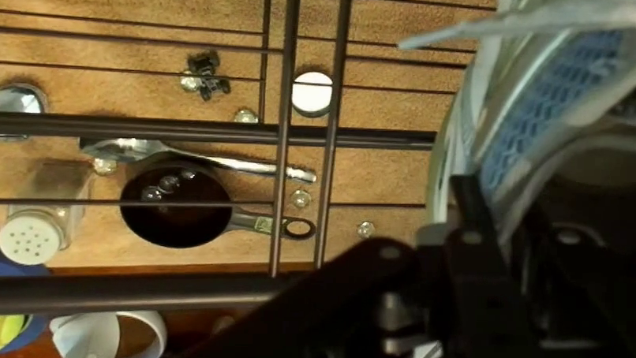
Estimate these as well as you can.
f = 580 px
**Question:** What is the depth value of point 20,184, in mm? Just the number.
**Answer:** 528

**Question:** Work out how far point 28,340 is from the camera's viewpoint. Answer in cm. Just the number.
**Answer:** 57.6

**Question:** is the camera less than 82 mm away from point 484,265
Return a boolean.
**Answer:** False

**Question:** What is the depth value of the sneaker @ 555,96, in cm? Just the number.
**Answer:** 13.2

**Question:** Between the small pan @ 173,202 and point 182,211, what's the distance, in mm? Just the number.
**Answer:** 19

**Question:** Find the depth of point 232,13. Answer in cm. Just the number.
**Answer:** 48.6

